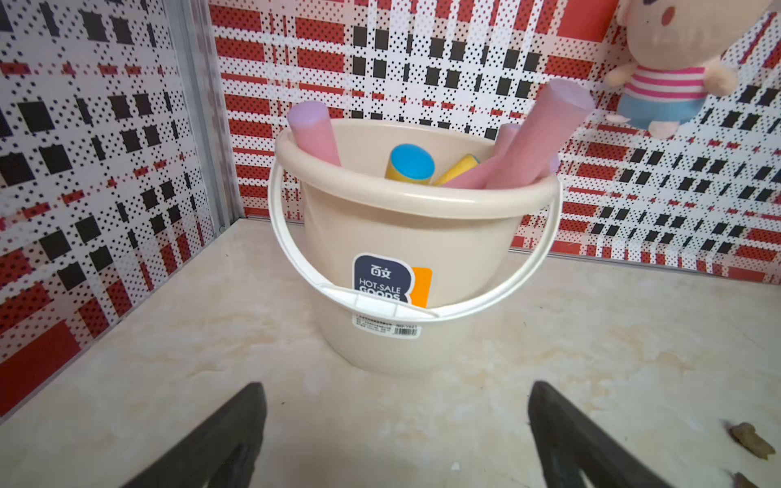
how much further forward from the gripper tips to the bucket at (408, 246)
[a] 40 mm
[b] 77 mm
b
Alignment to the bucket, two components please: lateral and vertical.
8 mm right, 14 mm up
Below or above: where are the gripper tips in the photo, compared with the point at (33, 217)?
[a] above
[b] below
b
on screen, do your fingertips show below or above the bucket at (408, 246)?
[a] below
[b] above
a
